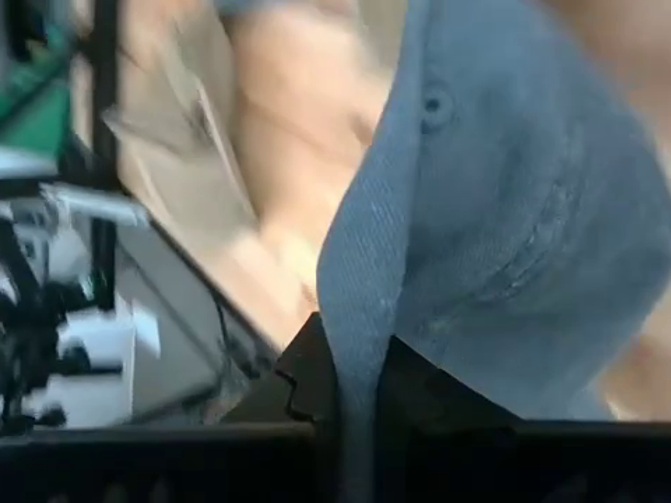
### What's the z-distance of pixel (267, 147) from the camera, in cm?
42.8 centimeters

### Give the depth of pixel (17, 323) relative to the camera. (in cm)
66.2 centimeters

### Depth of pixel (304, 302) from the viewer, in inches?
17.1 inches

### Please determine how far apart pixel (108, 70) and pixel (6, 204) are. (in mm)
237 millimeters

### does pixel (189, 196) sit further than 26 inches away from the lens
no

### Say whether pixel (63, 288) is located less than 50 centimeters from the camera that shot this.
no

